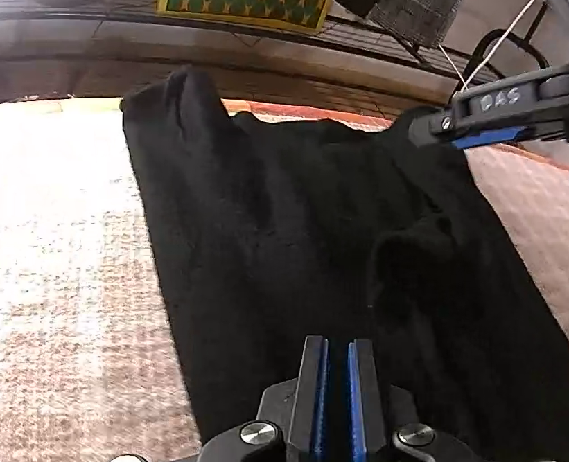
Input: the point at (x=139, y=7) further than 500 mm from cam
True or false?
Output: True
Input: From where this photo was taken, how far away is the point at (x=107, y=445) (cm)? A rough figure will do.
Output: Roughly 15 cm
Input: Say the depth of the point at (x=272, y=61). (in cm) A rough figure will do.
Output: Roughly 122 cm
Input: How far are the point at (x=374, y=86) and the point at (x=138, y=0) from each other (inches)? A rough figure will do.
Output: Roughly 33 in
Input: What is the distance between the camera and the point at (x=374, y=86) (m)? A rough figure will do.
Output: Roughly 1.36 m
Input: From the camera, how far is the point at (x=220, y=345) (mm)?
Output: Roughly 194 mm
